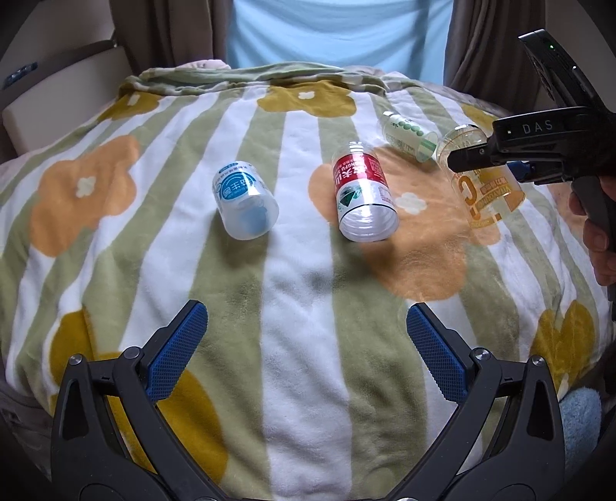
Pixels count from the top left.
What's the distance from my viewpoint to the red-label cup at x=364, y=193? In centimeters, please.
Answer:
22.9 centimeters
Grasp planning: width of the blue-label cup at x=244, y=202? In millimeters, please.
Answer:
55 millimeters
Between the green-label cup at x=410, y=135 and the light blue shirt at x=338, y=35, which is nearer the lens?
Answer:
the green-label cup
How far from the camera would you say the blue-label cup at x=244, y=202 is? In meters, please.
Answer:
0.224 meters
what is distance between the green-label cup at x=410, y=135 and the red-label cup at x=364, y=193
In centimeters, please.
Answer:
20.8 centimeters
